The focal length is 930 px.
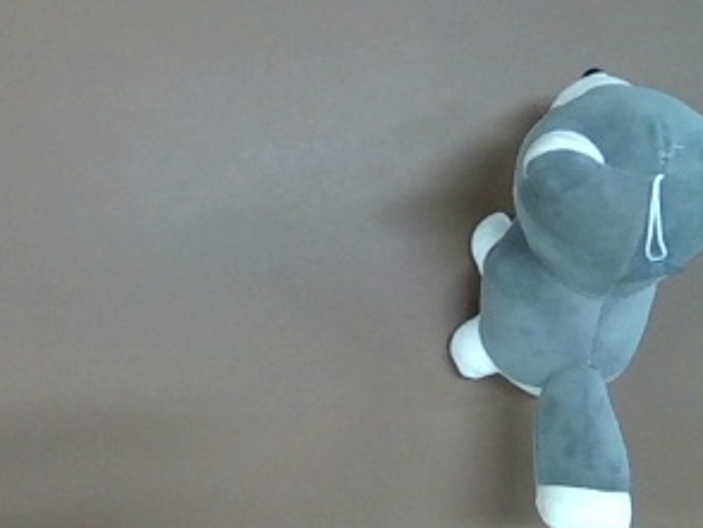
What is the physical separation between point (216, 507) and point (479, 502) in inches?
7.22

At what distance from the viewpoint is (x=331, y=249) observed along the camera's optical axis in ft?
2.104

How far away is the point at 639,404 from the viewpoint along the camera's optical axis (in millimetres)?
685

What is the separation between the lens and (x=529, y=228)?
0.560 metres

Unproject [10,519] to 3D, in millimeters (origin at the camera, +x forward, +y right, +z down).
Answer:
(596, -230, 174)

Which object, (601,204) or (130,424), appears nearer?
(601,204)

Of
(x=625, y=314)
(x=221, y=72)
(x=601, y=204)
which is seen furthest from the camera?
(x=221, y=72)

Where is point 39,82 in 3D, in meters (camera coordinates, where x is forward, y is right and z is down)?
(0.600, -0.209, -0.123)

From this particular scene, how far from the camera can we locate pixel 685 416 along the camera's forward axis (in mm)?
691

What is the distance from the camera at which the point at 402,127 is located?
25.63 inches

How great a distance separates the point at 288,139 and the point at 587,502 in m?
0.295

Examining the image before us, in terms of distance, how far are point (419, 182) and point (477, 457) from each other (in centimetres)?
19.5

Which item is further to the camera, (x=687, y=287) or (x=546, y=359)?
(x=687, y=287)

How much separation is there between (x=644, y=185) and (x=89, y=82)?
0.348 meters

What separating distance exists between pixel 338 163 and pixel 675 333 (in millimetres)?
265

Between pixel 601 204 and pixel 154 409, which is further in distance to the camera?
pixel 154 409

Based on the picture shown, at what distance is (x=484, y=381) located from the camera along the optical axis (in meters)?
0.663

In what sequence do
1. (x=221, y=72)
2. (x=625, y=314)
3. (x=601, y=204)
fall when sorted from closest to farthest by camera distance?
(x=601, y=204) → (x=625, y=314) → (x=221, y=72)

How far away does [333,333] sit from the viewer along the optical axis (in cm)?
64.2

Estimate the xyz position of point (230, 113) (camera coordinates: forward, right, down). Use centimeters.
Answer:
(62.7, -8.3, -10.2)

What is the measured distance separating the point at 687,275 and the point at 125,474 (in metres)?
0.414

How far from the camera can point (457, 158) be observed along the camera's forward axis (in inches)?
25.93

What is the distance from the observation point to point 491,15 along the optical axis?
66.3cm
